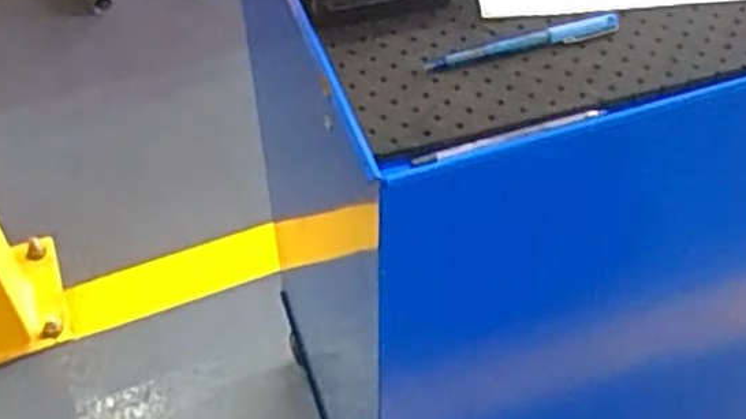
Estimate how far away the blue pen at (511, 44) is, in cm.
65.4
